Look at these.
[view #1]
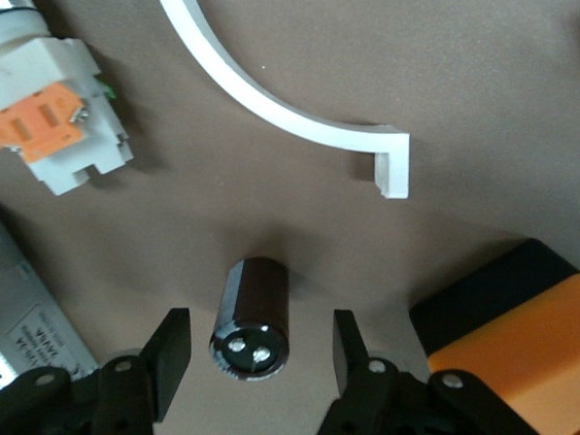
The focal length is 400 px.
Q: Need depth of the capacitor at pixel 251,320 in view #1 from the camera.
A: 0.145 m
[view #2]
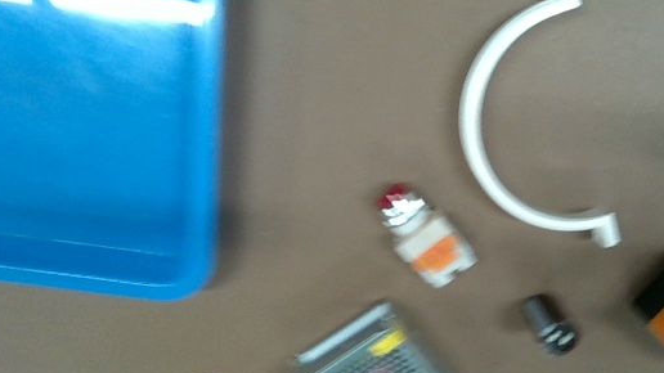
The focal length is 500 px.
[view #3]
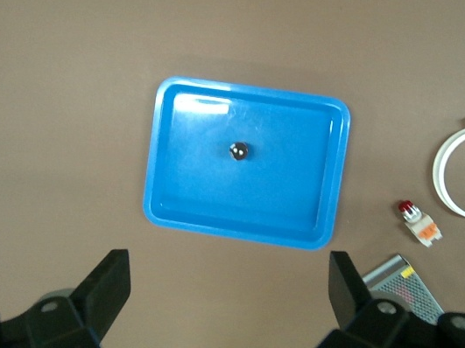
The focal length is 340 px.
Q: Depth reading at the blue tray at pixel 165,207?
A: 0.622 m
